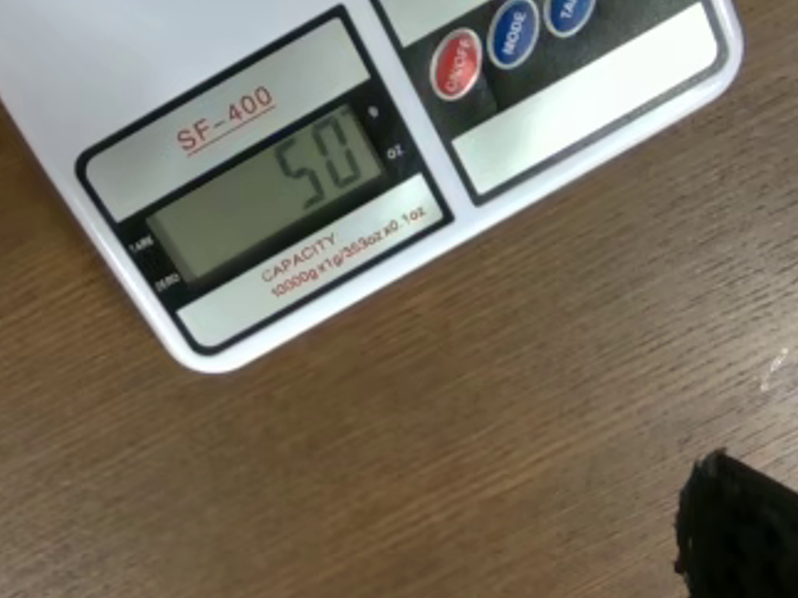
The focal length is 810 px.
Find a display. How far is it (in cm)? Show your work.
Location: (315, 166)
Endpoints: (166, 251), (366, 138)
Size in the image = sqrt((366 - 166)**2 + (251 - 138)**2) = 230 px
Real size ~ 5.2 cm
Depth = focal length * real size / size in the image = 810 * 5.2 / 230 = 18.3 cm
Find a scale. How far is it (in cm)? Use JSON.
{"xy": [332, 23], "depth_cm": 17.2}
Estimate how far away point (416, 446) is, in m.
0.212
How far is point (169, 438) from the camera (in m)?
0.208
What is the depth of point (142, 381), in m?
0.206
